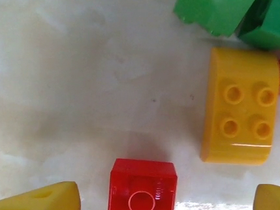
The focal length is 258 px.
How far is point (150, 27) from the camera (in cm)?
13.7
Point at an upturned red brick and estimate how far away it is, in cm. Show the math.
Pixel: (142, 197)
Endpoints: (108, 195), (175, 199)
Size in pixels = sqrt((175 - 108)**2 + (199 - 195)**2) = 67 px
Physical size ~ 3.2 cm
Depth = focal length * physical size / size in pixels = 258 * 3.2 / 67 = 12.3 cm
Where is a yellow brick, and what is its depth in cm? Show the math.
Pixel: (241, 107)
Endpoints: (235, 164), (247, 50)
Size in pixels = sqrt((247 - 235)**2 + (164 - 50)**2) = 115 px
Physical size ~ 5.8 cm
Depth = focal length * physical size / size in pixels = 258 * 5.8 / 115 = 13.0 cm
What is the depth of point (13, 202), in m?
0.07
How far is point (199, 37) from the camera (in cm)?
13.9
